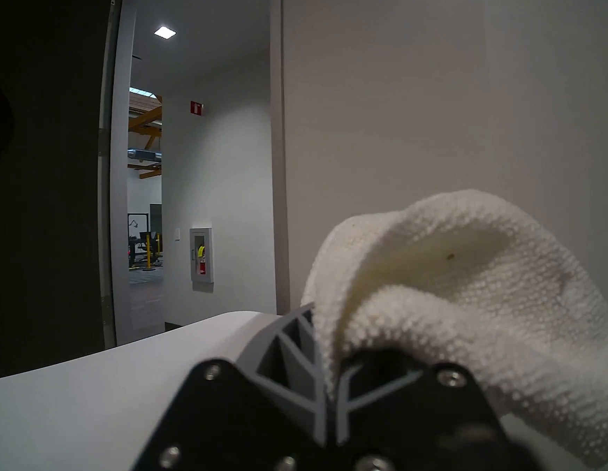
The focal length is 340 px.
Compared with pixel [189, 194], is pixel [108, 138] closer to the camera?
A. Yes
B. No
A

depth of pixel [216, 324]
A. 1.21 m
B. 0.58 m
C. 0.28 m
B

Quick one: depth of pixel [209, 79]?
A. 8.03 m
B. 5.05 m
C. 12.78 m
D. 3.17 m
D

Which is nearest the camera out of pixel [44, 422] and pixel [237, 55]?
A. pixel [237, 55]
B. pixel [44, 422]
B

